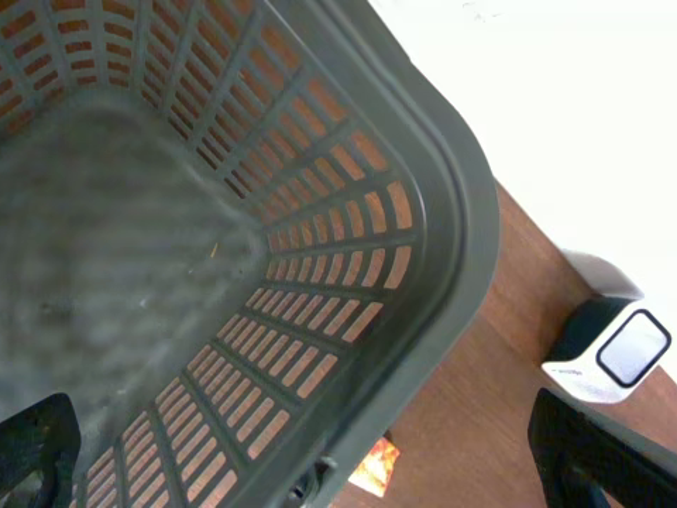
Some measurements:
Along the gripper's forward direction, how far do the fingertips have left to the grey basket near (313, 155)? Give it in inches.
around 8.5 in
